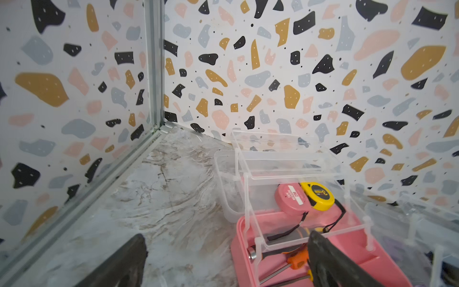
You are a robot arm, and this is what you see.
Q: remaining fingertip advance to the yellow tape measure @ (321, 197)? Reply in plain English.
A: Approximately 17 cm.
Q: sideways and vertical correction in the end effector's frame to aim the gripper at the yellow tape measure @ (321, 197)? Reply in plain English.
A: You'd move 17 cm to the right and 12 cm down.
